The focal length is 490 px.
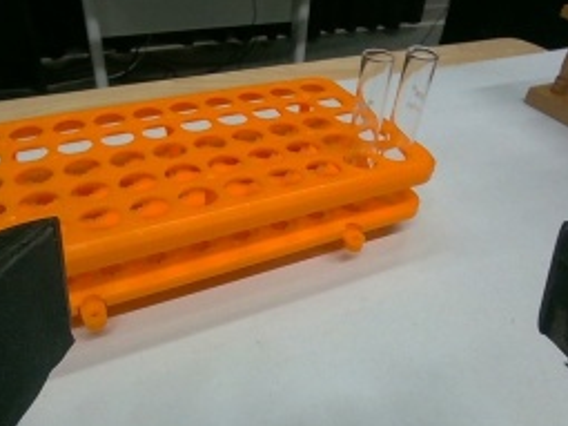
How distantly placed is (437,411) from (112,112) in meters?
0.232

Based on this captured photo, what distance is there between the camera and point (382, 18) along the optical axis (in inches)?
98.76

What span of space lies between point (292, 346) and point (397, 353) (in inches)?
1.88

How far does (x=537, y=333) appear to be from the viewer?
0.783ft

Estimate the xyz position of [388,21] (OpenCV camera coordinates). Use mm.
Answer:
(536, -987, 2533)

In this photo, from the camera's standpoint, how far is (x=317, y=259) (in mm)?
267

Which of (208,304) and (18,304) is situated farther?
(208,304)

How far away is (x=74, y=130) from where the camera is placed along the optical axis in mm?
276

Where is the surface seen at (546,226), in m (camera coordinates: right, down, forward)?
(0.163, 0.008, 0.308)

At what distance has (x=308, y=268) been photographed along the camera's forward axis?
0.261 m

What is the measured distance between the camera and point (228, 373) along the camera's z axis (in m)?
0.206

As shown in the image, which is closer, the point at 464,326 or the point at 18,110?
the point at 464,326

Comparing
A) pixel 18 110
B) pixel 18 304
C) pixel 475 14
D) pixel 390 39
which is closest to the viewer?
pixel 18 304

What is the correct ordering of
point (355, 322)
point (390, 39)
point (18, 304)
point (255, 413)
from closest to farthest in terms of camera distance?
1. point (18, 304)
2. point (255, 413)
3. point (355, 322)
4. point (390, 39)

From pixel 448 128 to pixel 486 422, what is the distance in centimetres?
26.2

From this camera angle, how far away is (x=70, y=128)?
27.5 cm

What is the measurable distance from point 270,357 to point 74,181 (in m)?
0.124

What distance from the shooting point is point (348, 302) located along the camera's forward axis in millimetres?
244

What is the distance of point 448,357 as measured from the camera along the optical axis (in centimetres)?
22.3

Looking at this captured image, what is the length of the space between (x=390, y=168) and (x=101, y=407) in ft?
0.583

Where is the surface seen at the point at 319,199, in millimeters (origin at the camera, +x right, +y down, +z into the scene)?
(17, -6, 240)

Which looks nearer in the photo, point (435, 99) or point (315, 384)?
point (315, 384)

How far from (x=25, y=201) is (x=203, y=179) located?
0.270 feet
